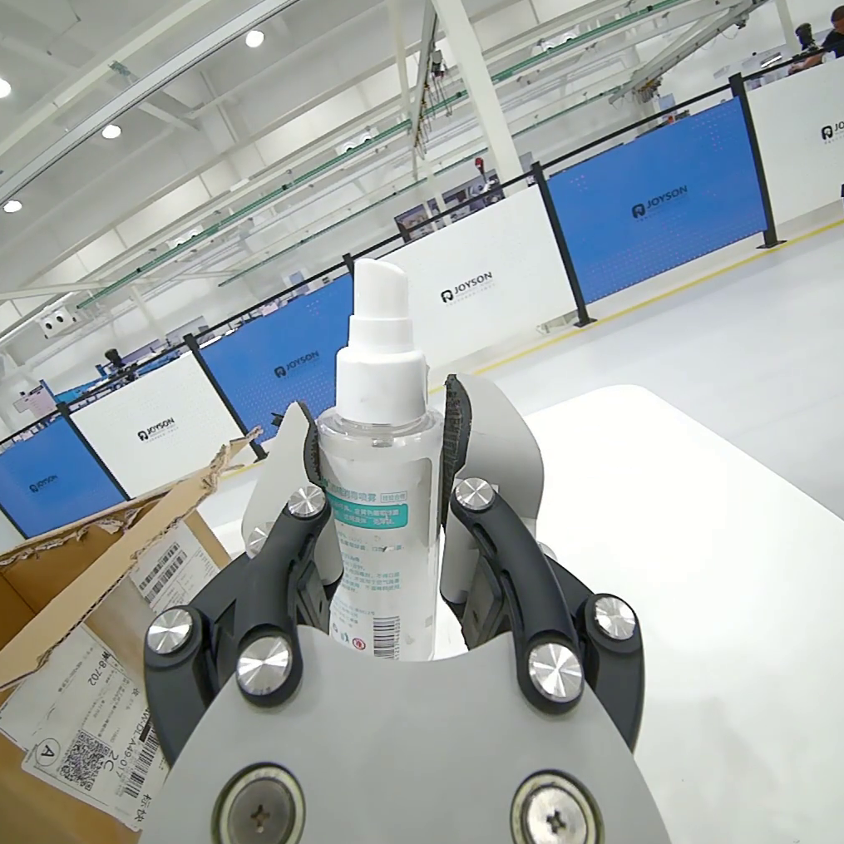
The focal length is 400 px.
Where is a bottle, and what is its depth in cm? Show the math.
Pixel: (378, 441)
Endpoints: (321, 457), (439, 461)
Apparent size = sqrt((439 - 321)**2 + (461 - 457)**2) = 118 px
Real size ~ 3.2 cm
Depth = focal length * real size / apparent size = 400 * 3.2 / 118 = 10.8 cm
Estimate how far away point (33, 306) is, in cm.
475.7
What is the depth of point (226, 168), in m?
4.81
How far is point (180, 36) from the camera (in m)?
3.27
